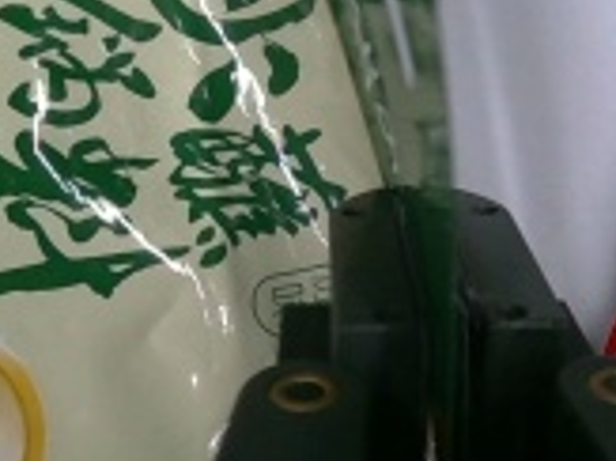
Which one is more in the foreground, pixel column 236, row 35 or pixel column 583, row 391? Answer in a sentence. Comparing pixel column 236, row 35 with pixel column 583, row 391, the nearer to the camera is pixel column 583, row 391.
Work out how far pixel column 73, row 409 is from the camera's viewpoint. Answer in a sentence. Measured from the camera, pixel column 73, row 409 is 10.5 centimeters away.
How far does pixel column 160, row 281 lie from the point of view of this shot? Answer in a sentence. The estimated depth of pixel column 160, row 281 from the camera is 11.0 centimeters.
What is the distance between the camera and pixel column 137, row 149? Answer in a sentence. The distance from the camera to pixel column 137, row 149 comes out to 11.2 centimeters.
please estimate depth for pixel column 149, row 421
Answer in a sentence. Pixel column 149, row 421 has a depth from the camera of 10.9 centimeters.
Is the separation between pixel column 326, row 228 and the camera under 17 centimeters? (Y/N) Y
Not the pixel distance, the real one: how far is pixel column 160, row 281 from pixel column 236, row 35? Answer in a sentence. Between pixel column 160, row 281 and pixel column 236, row 35, the distance is 3.7 centimeters.
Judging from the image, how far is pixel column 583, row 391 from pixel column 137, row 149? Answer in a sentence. The straight-line distance between pixel column 583, row 391 and pixel column 137, row 149 is 6.8 centimeters.
